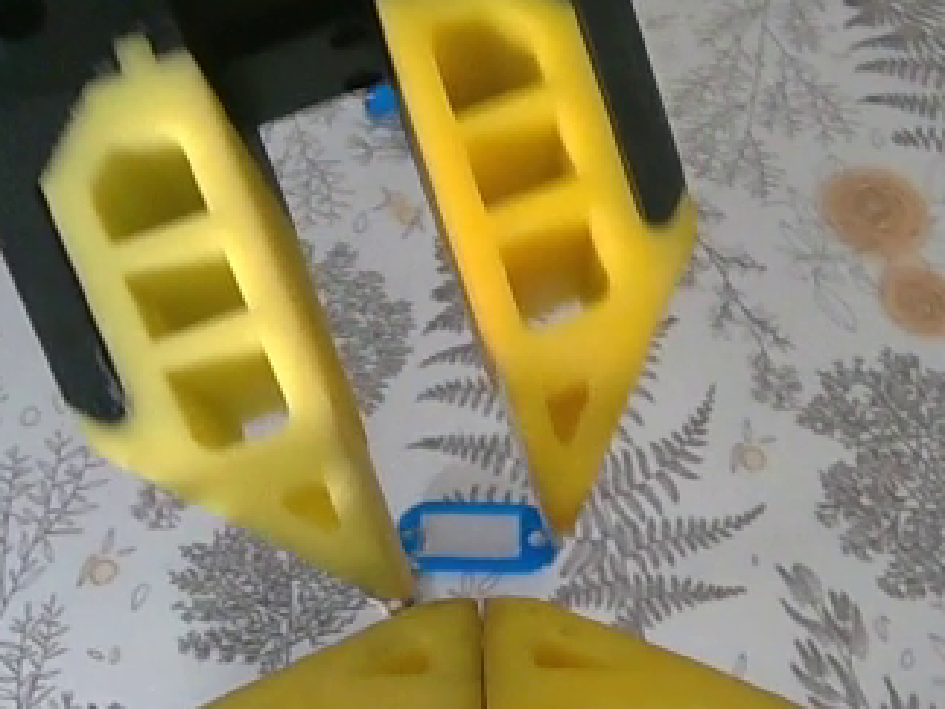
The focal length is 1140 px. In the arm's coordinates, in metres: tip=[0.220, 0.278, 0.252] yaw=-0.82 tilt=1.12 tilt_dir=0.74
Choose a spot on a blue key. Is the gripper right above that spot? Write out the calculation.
Blue key: at (473, 535)
Spot straight below the gripper: below the image
Offset right in the image ≈ 0.005 m
Offset up in the image ≈ 0.115 m
Image right, in the arm's axes = (cos(yaw), sin(yaw)) = (cos(-0.82), sin(-0.82)) = (0.682, -0.731)
Image up, in the arm's axes = (-sin(yaw), cos(yaw)) = (0.731, 0.682)
Move = offset right * image right + offset up * image up = 0.005 * (0.682, -0.731) + 0.115 * (0.731, 0.682) = (0.087, 0.075) m
Goal = tip + move = (0.220, 0.278) + (0.087, 0.075) = (0.307, 0.353) m
Distance to move = sqrt(0.087^2 + 0.075^2) = 0.115 m
Lined up (within 0.02 m)? 0.115 >= 0.02, so no
